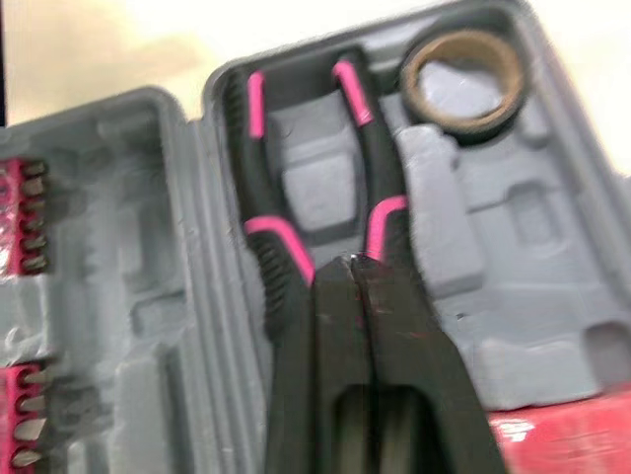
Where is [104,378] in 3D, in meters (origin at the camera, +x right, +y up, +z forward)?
(-0.074, -0.050, 0.134)

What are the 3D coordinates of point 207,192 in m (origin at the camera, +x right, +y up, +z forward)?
(-0.038, 0.016, 0.137)

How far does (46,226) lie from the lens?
0.154 meters

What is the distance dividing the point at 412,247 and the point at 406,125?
0.047m

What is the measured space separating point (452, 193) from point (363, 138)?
0.114ft

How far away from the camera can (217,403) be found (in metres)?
0.116

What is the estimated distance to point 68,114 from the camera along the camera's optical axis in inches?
5.80

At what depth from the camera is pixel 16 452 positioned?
0.123 m

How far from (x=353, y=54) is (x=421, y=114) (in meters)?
0.034

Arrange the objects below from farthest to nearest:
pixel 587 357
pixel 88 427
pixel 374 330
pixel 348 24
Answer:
pixel 348 24 → pixel 88 427 → pixel 587 357 → pixel 374 330

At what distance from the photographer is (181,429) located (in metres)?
0.121

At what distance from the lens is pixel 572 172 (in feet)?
0.400

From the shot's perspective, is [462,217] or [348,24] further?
[348,24]

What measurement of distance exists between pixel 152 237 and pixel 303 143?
67mm

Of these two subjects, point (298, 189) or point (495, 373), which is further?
point (298, 189)

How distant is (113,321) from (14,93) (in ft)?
0.433

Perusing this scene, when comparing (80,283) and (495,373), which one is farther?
(80,283)

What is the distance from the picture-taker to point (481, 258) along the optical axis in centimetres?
12.1

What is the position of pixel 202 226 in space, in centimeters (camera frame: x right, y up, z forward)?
(-3.9, 0.4, 13.3)

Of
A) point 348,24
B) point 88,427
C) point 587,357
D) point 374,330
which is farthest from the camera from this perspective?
point 348,24

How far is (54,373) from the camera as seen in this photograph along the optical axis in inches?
5.35

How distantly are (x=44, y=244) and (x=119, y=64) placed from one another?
8.9cm

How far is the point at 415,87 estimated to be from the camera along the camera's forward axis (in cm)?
13.9
